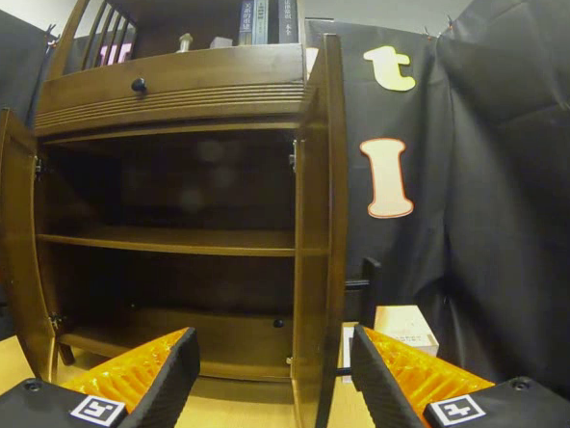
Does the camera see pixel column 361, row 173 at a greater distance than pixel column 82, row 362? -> Yes.
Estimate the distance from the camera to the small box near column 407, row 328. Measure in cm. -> That's 69.0 centimetres.
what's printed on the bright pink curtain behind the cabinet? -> the curtain is black, not pink
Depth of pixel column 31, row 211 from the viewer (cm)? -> 46.3 centimetres, roughly.
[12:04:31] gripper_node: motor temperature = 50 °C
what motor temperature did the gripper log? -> the log shows a motor temperature of 50 °c.
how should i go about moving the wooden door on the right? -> push it gently near its free edge and let it swing on its hinges without forcing it.
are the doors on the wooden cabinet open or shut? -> they're open
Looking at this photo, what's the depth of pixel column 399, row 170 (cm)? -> 111.0 centimetres or so.
